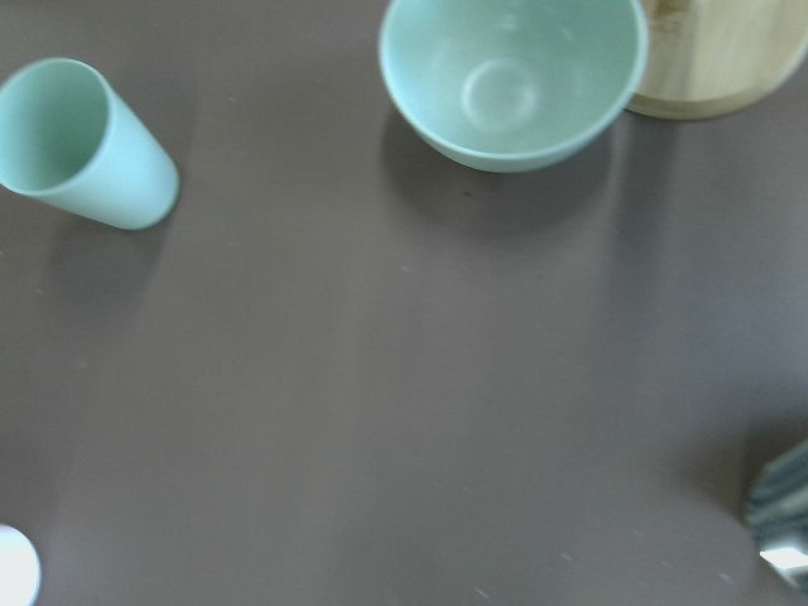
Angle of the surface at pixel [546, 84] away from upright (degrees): 80
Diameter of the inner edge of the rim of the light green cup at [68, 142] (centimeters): 7
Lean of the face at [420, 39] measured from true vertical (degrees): 27
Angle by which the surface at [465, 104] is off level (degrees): 13
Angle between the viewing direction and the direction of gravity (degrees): 15
